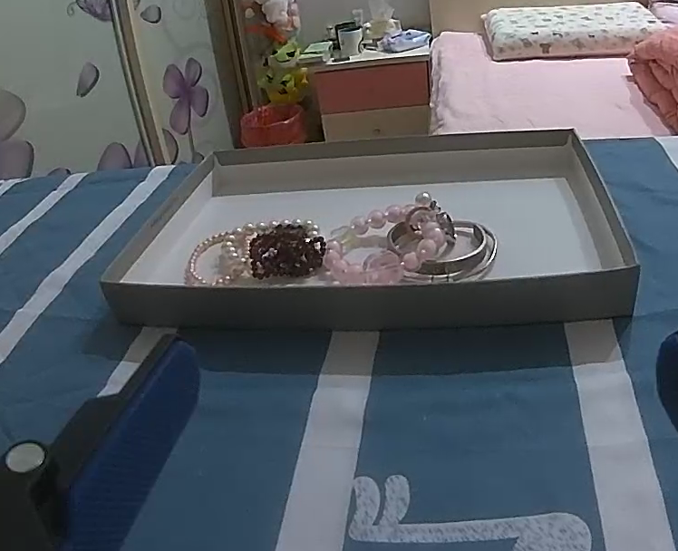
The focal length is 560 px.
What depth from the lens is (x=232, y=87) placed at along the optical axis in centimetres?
230.8

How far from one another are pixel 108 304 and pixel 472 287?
10.15 inches

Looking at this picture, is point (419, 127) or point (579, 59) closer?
point (579, 59)

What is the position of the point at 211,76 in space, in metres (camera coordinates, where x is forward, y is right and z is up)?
(2.115, -0.535, 0.780)

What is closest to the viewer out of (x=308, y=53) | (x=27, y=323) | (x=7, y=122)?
(x=27, y=323)

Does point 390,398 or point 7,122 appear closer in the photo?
point 390,398

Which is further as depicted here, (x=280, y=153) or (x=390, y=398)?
(x=280, y=153)

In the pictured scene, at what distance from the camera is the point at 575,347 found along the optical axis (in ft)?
0.893

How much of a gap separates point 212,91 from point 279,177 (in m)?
1.810

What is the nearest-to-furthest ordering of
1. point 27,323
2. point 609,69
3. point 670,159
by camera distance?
point 27,323 → point 670,159 → point 609,69

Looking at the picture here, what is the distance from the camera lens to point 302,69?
6.952ft

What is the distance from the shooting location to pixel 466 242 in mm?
369

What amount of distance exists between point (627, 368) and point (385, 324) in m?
0.132

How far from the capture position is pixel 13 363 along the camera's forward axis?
1.102 feet

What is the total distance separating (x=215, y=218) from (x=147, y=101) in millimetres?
1381

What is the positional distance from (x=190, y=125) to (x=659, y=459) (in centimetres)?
197.9

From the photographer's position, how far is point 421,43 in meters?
1.976

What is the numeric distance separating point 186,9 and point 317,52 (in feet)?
1.773

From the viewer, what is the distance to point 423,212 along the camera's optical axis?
14.58 inches

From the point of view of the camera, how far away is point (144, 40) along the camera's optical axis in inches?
63.20

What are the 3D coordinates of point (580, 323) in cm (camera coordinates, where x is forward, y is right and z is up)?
(28.7, 13.1, -2.9)

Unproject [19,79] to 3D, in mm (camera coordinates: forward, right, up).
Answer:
(1120, -788, 424)

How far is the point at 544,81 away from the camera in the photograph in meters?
1.492
